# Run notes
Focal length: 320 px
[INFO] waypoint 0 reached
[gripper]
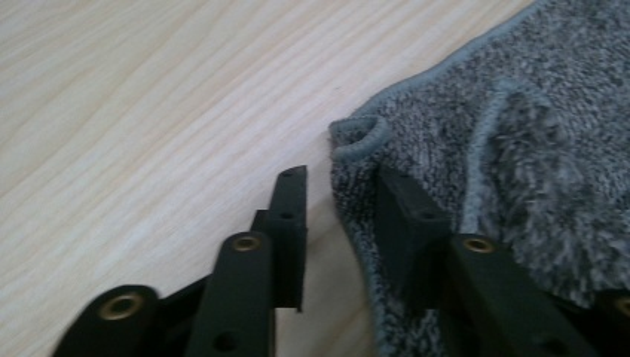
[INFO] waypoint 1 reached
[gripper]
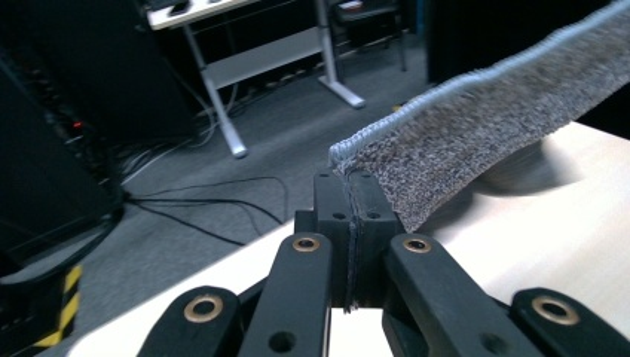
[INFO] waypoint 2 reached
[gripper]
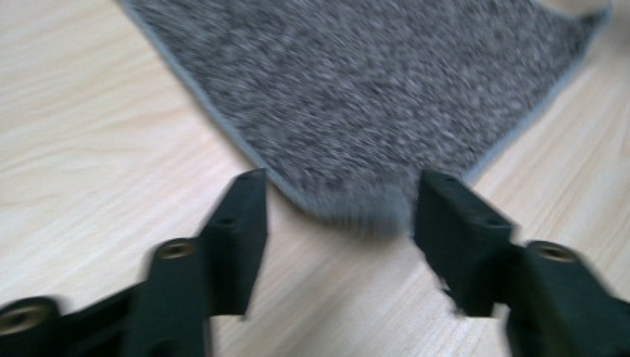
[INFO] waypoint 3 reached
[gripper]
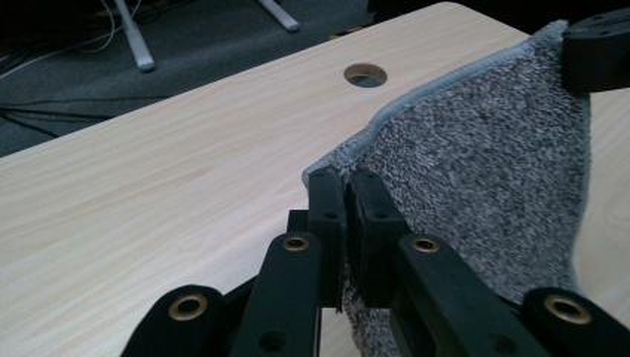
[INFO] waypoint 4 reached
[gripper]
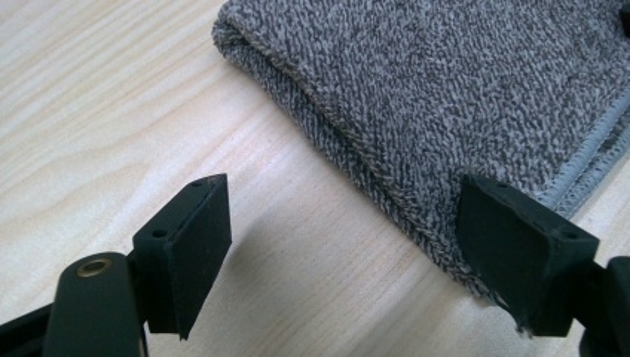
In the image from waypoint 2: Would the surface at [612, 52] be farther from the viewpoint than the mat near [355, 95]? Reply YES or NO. YES.
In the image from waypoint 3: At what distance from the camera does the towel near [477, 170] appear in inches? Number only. 5.1
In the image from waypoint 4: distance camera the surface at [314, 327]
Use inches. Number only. 4.0
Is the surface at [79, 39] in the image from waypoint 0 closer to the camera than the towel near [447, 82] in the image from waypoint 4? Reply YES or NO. NO.
